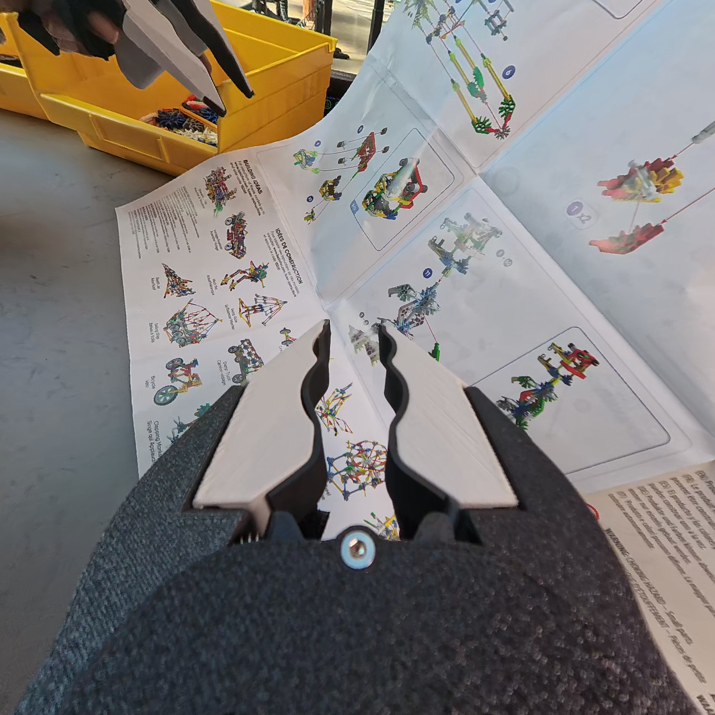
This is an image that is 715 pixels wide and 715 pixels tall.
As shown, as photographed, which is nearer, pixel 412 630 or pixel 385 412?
pixel 412 630

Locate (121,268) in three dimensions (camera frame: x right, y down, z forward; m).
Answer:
(-0.200, -0.075, 0.254)

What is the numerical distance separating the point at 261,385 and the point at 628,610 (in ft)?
0.31

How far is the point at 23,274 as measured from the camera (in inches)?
9.26

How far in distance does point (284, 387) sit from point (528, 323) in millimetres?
144

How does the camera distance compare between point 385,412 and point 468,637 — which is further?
point 385,412

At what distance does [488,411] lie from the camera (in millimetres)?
86

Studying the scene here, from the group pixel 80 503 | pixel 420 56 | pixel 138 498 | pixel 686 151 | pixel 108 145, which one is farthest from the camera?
pixel 108 145

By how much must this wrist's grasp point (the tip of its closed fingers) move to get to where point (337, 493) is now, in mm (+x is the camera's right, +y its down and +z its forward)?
(-12, 97, 29)

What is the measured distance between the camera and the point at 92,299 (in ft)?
0.76

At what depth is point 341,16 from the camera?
3.59 metres

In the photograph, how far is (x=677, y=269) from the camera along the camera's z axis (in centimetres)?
13.2

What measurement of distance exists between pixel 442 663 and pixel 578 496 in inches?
1.77

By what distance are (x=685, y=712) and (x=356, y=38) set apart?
4.92 meters

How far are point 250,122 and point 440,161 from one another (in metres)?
0.23

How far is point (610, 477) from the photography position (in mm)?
146

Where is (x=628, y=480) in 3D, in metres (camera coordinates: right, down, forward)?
(0.128, 0.058, 0.142)

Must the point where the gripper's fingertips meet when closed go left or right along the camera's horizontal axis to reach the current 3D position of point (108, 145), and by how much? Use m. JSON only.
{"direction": "left", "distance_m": 0.272}

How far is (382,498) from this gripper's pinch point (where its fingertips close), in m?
0.11

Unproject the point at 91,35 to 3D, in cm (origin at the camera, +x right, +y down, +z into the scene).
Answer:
(-17.9, -21.6, 20.2)

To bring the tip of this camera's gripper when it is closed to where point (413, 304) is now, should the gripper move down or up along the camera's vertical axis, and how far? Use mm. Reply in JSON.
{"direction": "up", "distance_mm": 24}

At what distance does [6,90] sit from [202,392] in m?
0.45

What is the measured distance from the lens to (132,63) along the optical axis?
0.707 ft

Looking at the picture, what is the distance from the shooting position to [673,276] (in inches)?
5.21

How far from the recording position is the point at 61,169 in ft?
1.04

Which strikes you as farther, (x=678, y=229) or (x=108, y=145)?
(x=108, y=145)

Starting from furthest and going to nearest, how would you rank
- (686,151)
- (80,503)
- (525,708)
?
(80,503) > (686,151) > (525,708)
